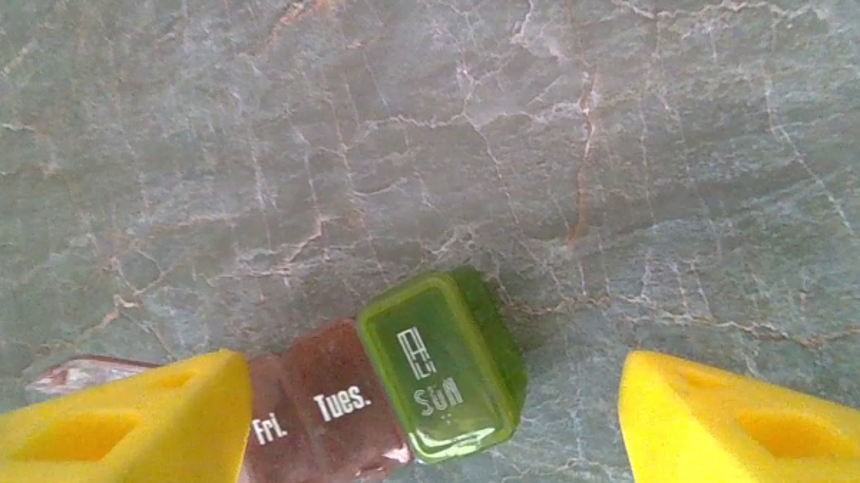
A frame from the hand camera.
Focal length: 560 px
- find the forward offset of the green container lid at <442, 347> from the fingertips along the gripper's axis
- 29 mm
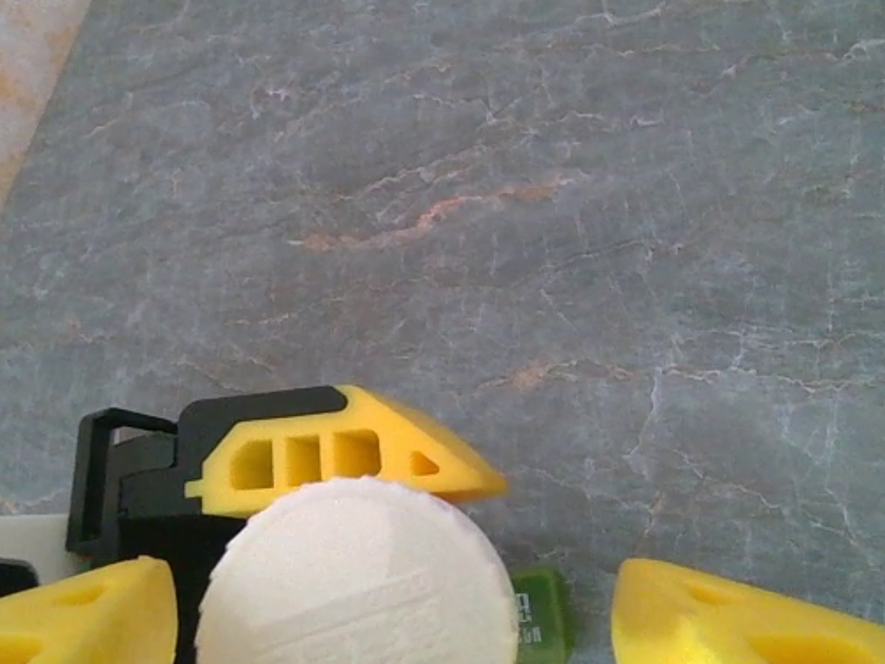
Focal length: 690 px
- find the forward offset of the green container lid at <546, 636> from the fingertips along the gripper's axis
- 134 mm
